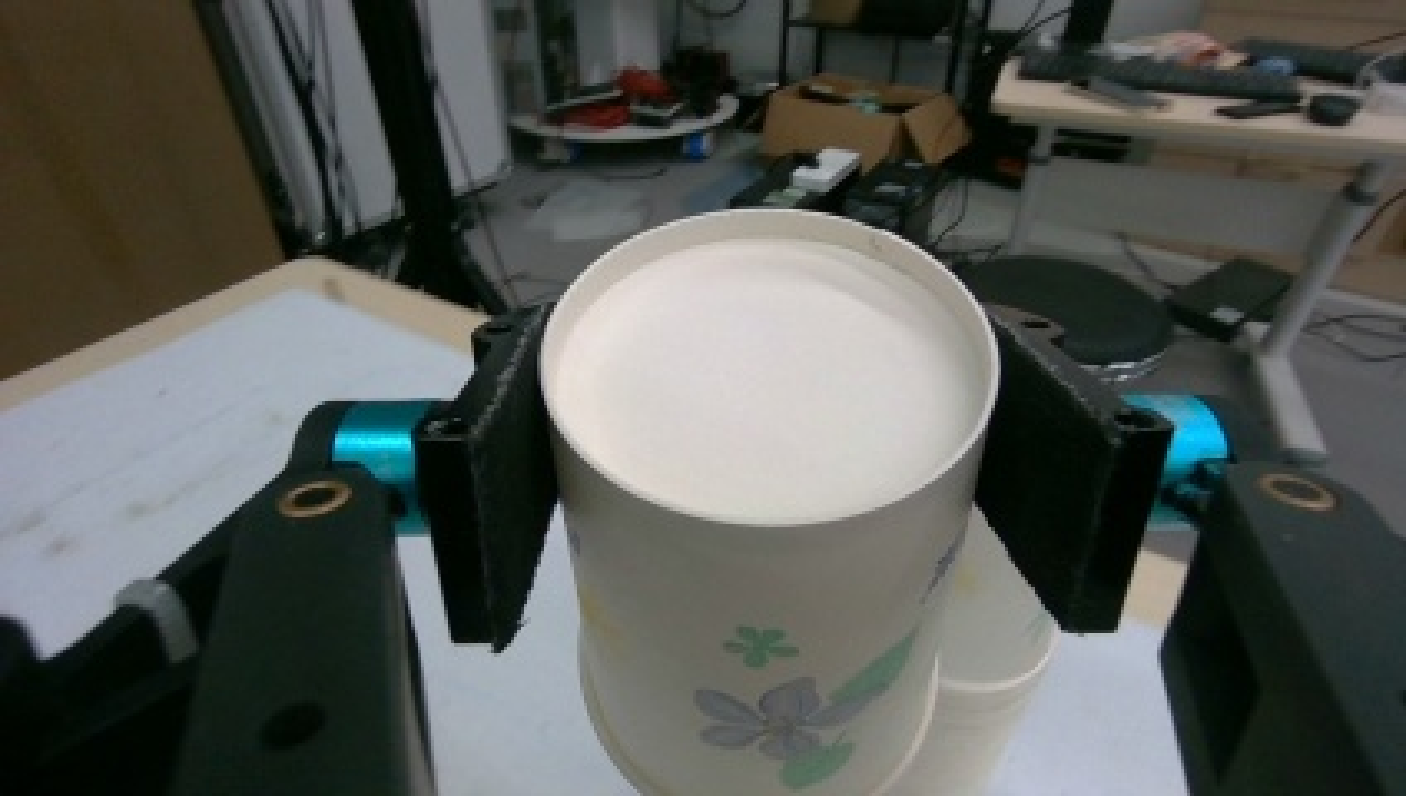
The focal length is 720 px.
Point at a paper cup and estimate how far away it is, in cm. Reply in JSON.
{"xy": [767, 346], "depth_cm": 9.7}
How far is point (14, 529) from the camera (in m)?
0.419
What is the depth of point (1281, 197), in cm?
146.5
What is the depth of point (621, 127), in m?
2.769
